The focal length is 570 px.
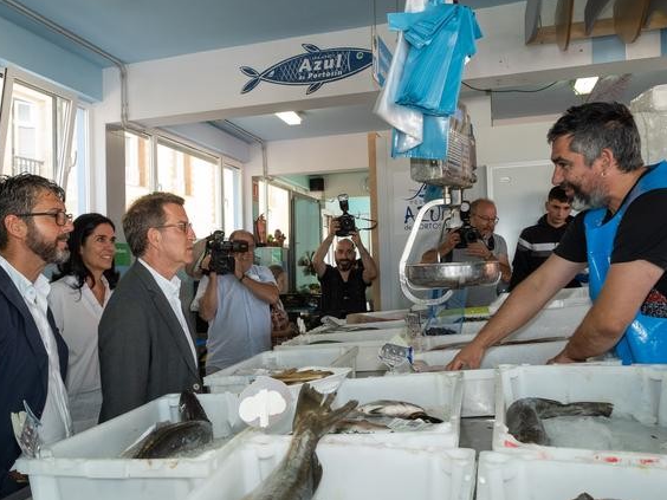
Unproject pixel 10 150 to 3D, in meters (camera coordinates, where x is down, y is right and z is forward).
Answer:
(-0.80, -2.59, 4.41)

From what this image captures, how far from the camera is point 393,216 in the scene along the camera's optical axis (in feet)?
18.2

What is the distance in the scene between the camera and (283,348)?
2543 millimetres

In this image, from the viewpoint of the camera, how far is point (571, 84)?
264 inches

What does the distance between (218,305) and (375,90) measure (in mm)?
2426

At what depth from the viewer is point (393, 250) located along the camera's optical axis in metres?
5.51

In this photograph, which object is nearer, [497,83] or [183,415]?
[183,415]

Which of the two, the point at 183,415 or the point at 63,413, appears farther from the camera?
the point at 63,413

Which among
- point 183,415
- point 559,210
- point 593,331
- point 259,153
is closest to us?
point 183,415

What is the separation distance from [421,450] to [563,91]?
7.00 m

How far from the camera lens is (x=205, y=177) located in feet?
26.9

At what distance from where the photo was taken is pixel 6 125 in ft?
13.8

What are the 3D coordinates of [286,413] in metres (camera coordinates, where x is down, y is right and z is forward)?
(0.34, -0.10, 1.20)

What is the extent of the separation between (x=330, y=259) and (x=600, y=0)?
833 cm

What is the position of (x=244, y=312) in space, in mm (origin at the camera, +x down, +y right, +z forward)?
(397, -566, 3584)

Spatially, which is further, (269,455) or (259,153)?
(259,153)

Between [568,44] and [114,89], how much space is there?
4026 millimetres

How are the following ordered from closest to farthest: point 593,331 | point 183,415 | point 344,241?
point 183,415 < point 593,331 < point 344,241

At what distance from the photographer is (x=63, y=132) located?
4947mm

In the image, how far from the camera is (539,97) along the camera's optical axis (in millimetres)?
7277

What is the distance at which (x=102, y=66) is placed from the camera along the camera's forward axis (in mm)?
5409

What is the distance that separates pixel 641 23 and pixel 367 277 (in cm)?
279

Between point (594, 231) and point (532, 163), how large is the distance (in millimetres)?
3513
